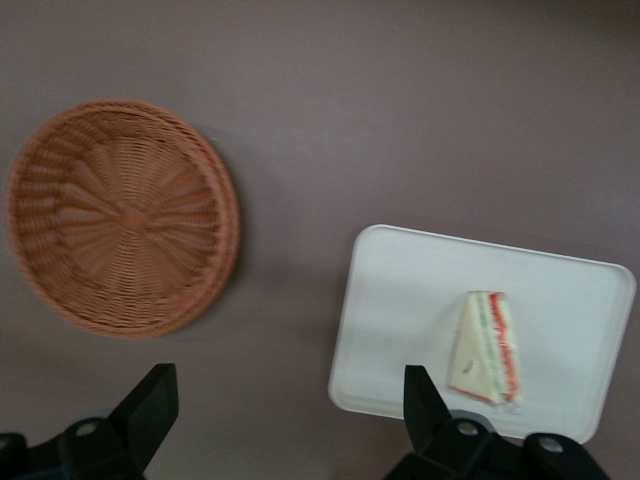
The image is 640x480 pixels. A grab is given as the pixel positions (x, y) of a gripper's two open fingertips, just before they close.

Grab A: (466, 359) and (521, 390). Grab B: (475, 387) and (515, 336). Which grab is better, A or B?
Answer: A

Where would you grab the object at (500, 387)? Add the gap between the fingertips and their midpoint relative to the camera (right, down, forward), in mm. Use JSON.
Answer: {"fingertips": [[463, 356], [526, 367]], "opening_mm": 86, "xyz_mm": [229, 155, 513]}

